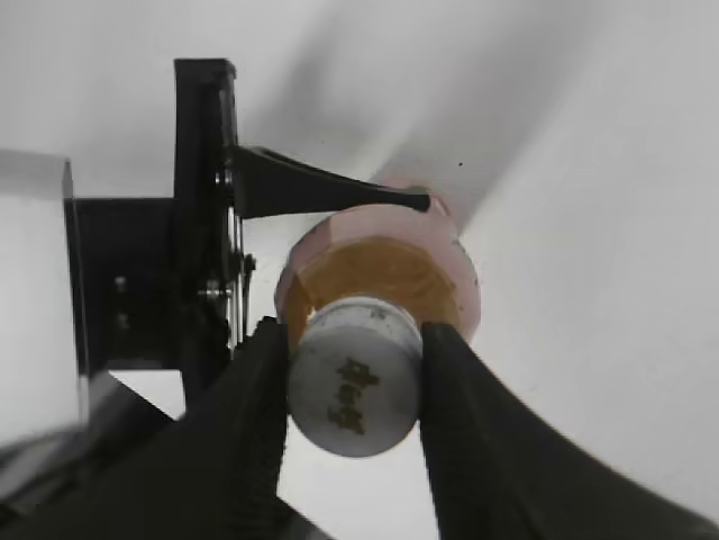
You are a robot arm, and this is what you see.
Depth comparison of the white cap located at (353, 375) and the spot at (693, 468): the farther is the spot at (693, 468).
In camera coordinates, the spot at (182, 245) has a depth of 17.2 centimeters.
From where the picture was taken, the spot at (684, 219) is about 29.8 centimeters away.
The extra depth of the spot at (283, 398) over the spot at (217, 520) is 4.5 centimeters.
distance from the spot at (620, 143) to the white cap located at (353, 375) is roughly 25.2 centimeters
